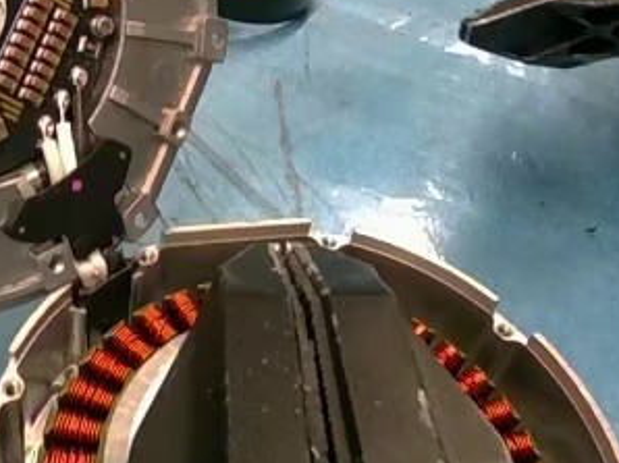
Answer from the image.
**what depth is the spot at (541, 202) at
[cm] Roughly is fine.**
23

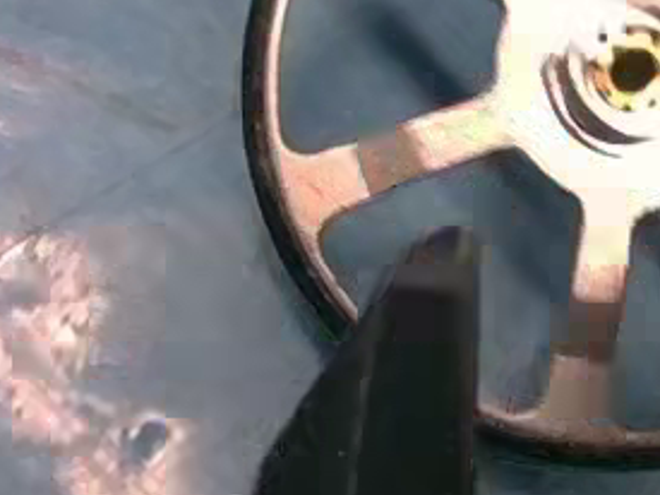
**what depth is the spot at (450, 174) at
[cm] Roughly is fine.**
13

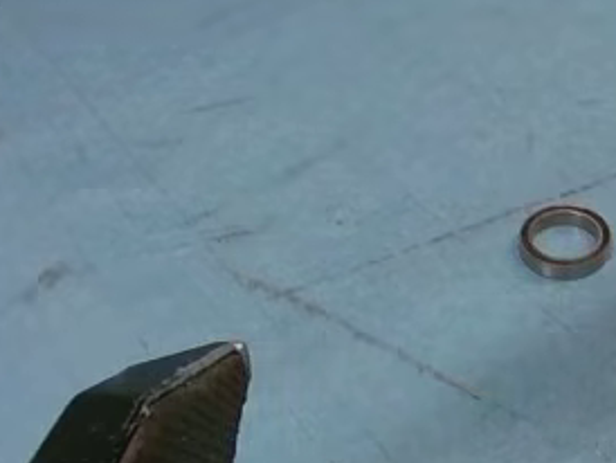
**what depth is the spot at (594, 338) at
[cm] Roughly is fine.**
17

